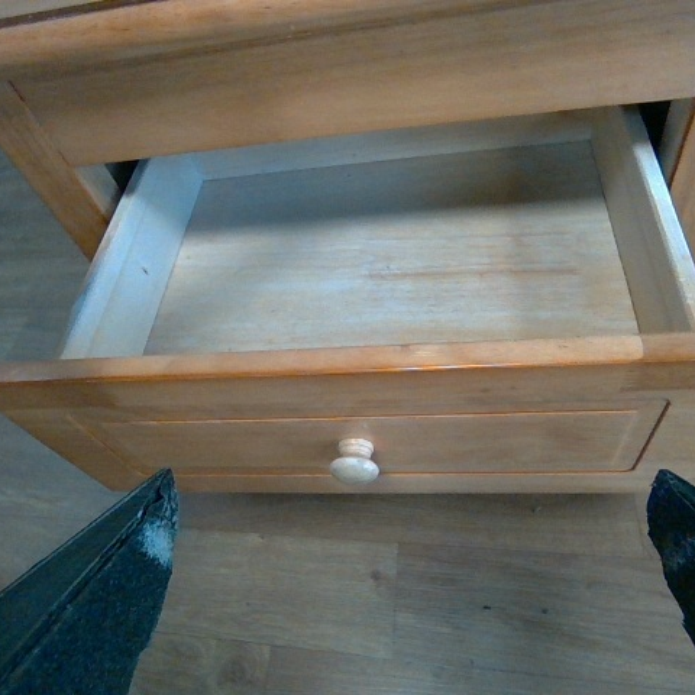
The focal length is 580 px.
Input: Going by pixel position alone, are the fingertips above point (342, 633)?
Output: yes
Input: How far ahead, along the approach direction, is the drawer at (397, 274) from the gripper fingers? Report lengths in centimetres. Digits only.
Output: 31
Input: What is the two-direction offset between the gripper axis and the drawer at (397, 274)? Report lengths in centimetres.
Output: right: 2 / down: 9
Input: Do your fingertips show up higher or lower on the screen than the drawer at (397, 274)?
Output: lower
